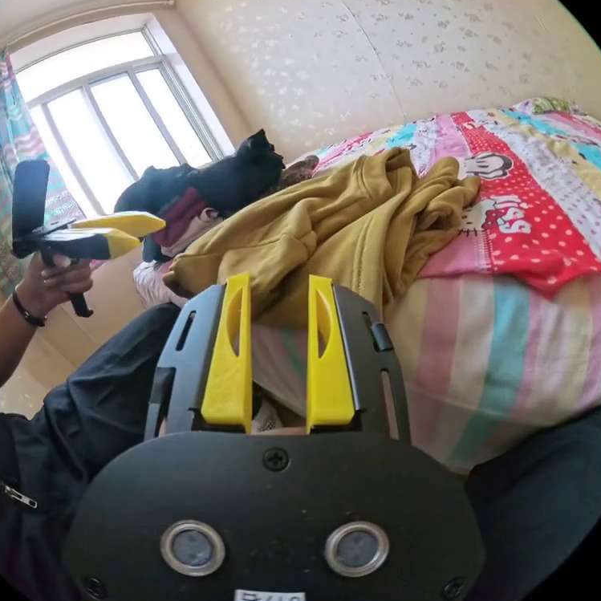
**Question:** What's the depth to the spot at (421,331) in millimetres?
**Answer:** The spot at (421,331) sits about 186 millimetres away.

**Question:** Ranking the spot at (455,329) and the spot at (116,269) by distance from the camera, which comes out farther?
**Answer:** The spot at (116,269) is further away.

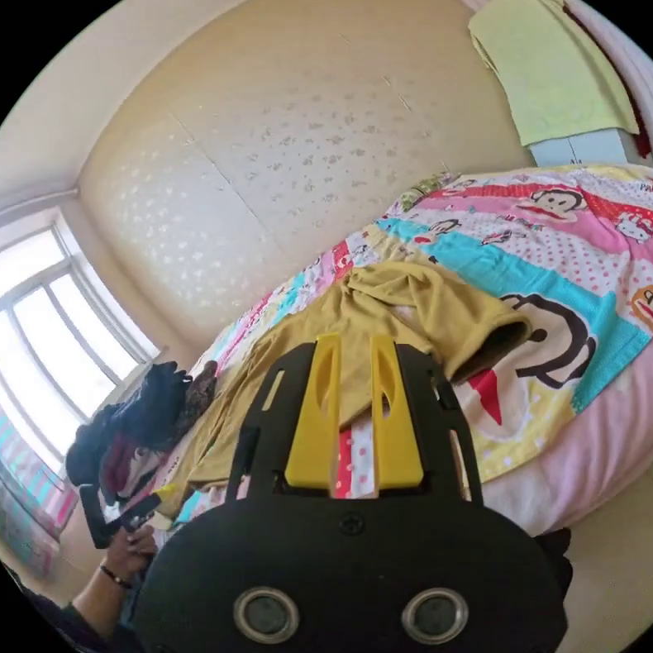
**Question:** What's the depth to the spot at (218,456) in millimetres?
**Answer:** The spot at (218,456) sits about 416 millimetres away.

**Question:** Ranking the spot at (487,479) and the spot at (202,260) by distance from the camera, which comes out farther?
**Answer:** The spot at (202,260) is further away.

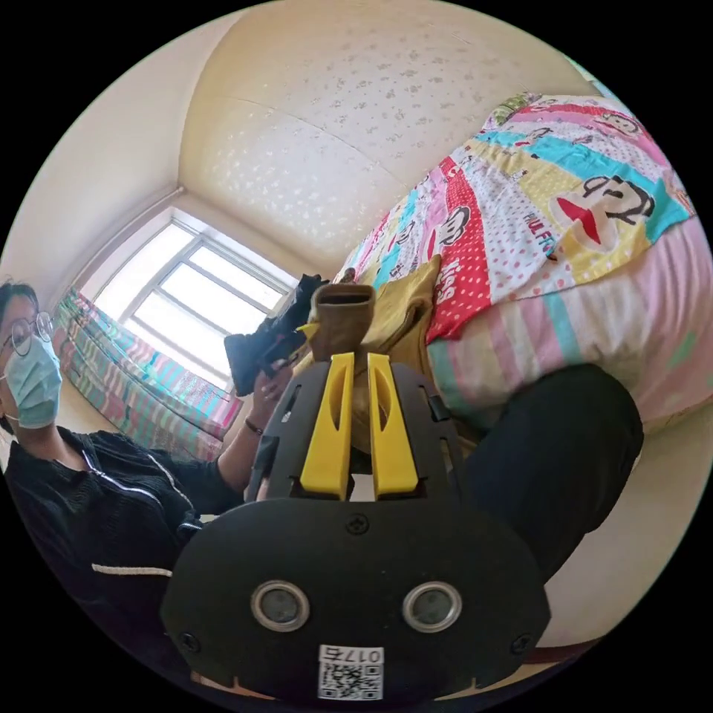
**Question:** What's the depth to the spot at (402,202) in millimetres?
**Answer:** The spot at (402,202) sits about 1342 millimetres away.

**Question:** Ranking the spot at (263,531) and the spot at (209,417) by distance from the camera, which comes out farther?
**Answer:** The spot at (209,417) is further away.

